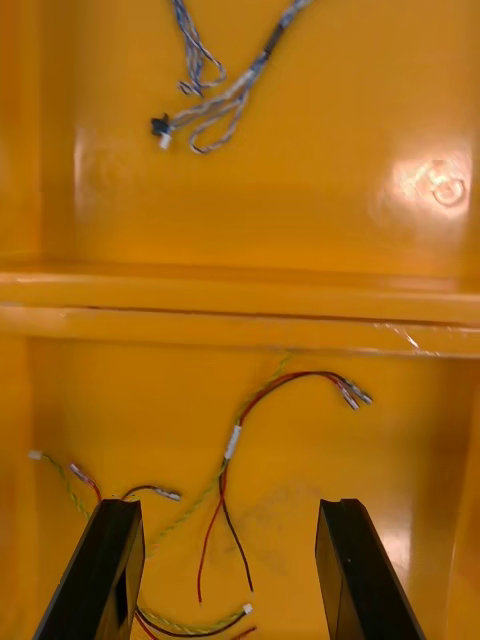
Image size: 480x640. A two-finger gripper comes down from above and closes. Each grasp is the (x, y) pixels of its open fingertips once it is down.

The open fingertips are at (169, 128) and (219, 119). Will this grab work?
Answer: No

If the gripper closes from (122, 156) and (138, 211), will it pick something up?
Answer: No

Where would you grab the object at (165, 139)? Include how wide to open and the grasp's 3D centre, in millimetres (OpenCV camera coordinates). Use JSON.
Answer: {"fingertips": [[139, 142], [190, 127]], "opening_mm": 32, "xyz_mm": [-40, -111, 237]}

